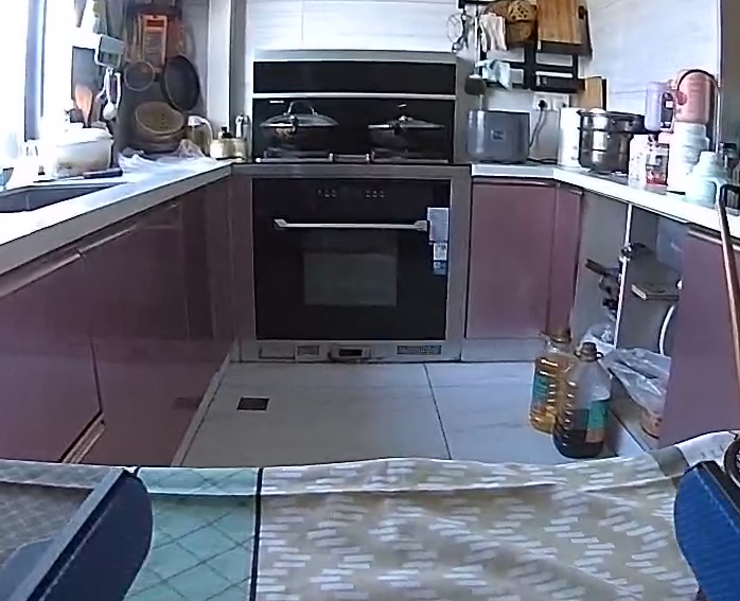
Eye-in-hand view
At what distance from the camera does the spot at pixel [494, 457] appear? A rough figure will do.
~1.9 m
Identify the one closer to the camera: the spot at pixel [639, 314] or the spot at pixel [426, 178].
The spot at pixel [639, 314]
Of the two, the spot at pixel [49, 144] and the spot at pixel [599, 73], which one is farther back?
The spot at pixel [599, 73]
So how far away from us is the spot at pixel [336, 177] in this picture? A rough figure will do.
~2.4 m
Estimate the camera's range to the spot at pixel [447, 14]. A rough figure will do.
~2.8 m
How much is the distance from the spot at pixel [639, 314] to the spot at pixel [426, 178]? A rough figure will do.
~1.0 m
